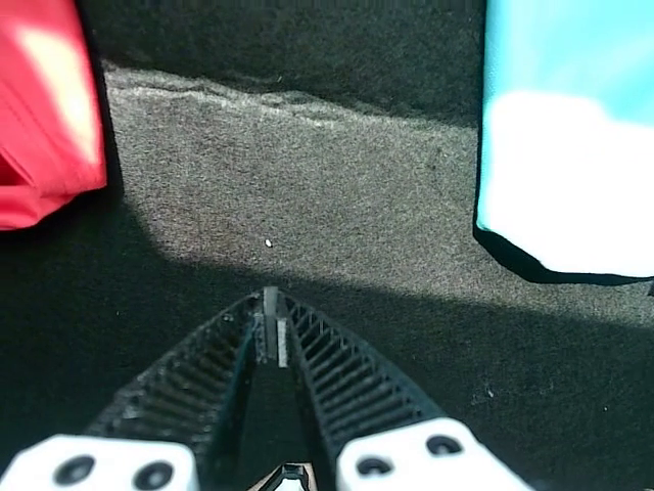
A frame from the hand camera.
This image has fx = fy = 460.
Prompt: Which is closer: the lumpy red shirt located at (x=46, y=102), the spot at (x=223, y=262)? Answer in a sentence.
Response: Between the lumpy red shirt located at (x=46, y=102) and the spot at (x=223, y=262), the one more in the foreground is the lumpy red shirt located at (x=46, y=102).

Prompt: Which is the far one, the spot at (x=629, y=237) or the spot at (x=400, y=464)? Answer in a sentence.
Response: Of the spot at (x=629, y=237) and the spot at (x=400, y=464), the one sitting further away is the spot at (x=629, y=237).

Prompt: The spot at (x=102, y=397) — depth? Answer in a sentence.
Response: The spot at (x=102, y=397) lies at roughly 0.242m from the camera.

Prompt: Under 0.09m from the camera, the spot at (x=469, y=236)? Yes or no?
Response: no

